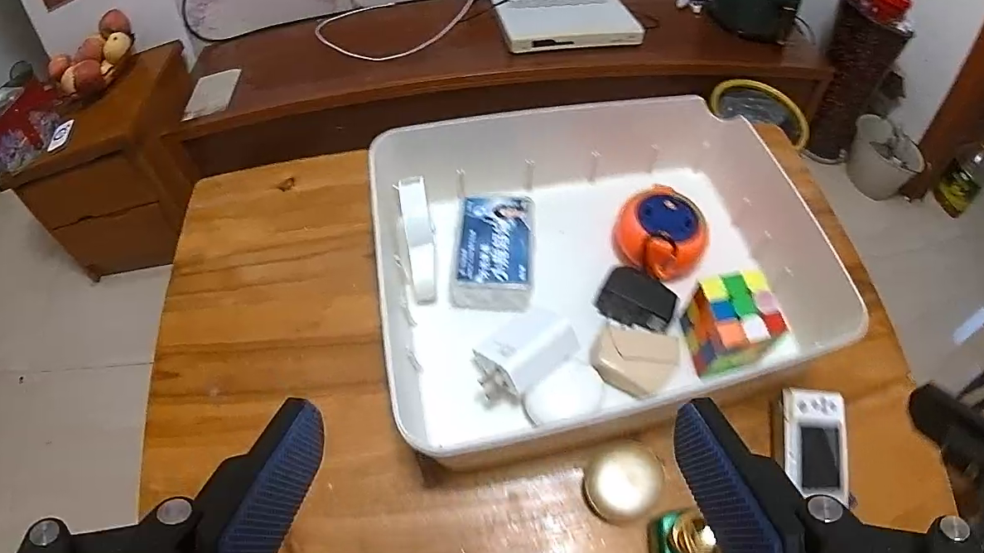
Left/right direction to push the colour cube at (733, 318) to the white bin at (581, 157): left.
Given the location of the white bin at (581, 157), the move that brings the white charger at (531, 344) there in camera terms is 5 centimeters right, 14 centimeters up and 11 centimeters forward.
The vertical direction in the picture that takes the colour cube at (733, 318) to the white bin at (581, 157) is up.
